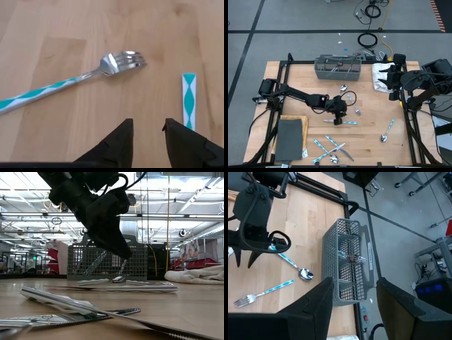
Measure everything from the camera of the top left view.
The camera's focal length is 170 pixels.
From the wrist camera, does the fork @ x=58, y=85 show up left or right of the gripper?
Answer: left
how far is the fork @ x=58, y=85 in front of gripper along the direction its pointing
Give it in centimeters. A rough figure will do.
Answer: roughly 7 centimeters
